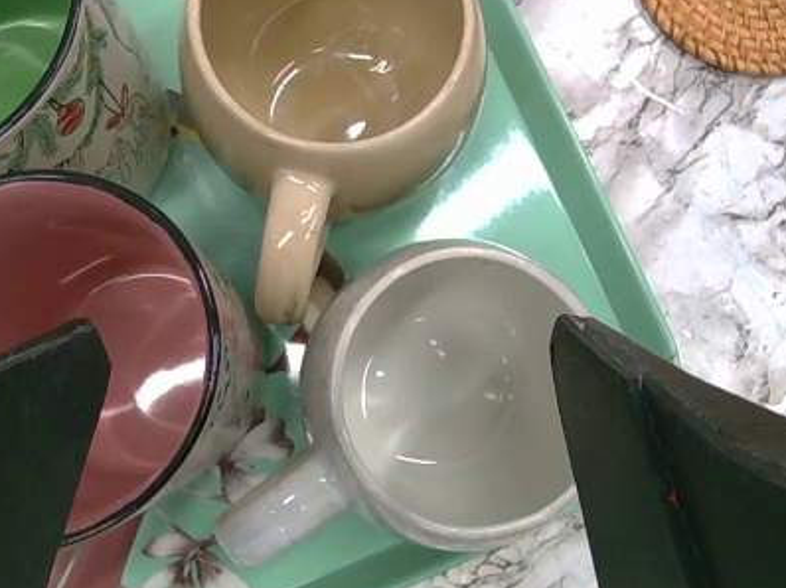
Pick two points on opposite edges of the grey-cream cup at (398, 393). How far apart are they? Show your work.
True size ≈ 7.7 cm
Edges: (389, 255), (409, 538)
Size in pixels = √((409 − 389)² + (538 − 255)²) = 284 px
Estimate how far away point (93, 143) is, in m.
0.235
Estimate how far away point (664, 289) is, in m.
0.306
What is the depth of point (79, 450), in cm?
13.6
